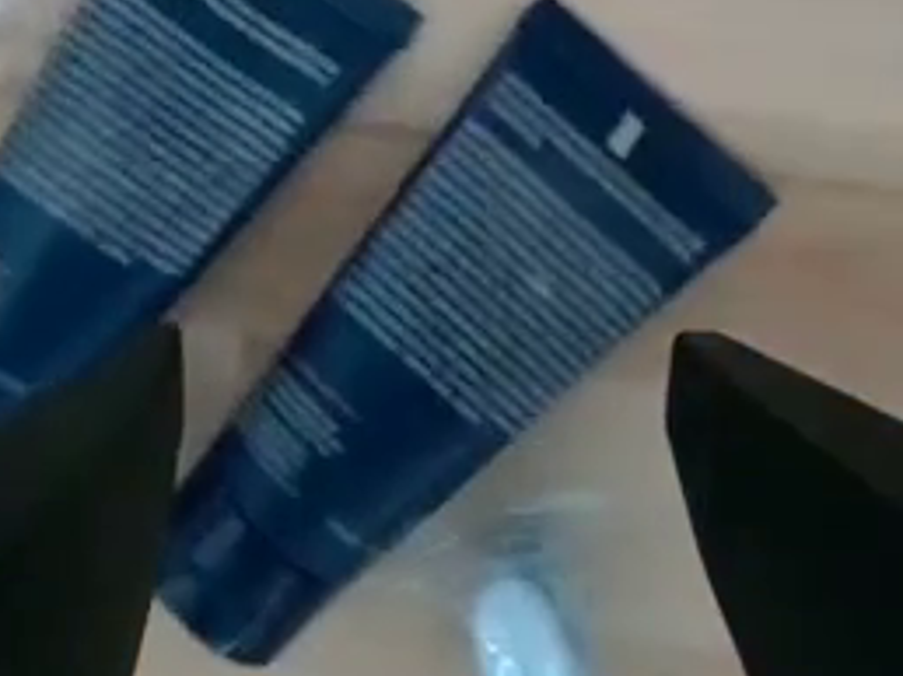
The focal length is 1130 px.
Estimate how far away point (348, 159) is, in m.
0.174
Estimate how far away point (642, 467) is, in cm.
17.7
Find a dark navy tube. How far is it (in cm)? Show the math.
Location: (572, 197)
Opposite edges: (189, 628), (661, 96)
Span in the image = sqrt((661 - 189)**2 + (628 - 96)**2) = 711 px
Actual span ~ 10.7 cm
Distance from the camera = focal length * actual span / span in the image = 1130 * 10.7 / 711 = 17.0 cm
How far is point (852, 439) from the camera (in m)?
0.079
